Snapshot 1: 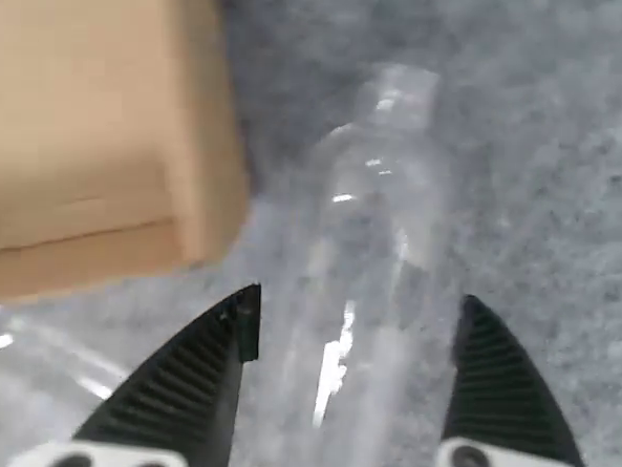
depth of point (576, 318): 0.158 m.
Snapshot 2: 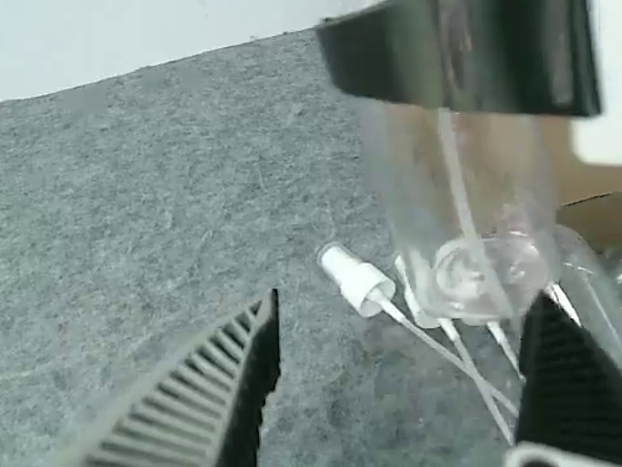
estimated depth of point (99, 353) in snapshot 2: 0.268 m.
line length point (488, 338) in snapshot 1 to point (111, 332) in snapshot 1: 0.123 m.
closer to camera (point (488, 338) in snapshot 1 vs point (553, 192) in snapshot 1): Point (488, 338) in snapshot 1.
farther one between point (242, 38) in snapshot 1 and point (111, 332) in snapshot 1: Point (111, 332) in snapshot 1.
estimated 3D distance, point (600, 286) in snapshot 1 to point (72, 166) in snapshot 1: 0.176 m.
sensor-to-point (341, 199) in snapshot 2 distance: 0.305 m.
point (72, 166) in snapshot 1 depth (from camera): 0.155 m.
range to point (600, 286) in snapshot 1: 0.154 m.
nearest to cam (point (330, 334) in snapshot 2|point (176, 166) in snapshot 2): Point (330, 334) in snapshot 2.
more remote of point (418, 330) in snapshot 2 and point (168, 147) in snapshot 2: Point (168, 147) in snapshot 2.
